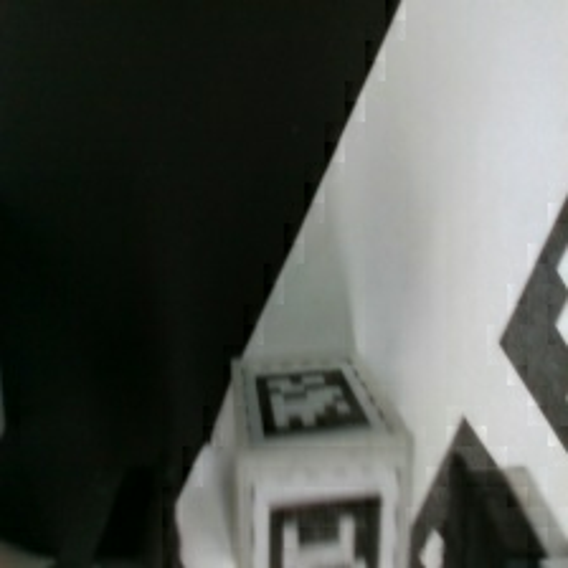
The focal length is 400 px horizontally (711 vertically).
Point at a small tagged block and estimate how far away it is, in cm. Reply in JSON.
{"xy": [323, 465], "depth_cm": 6.7}
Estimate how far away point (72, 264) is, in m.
0.09
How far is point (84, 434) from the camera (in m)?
0.09
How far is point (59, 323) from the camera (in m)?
0.09
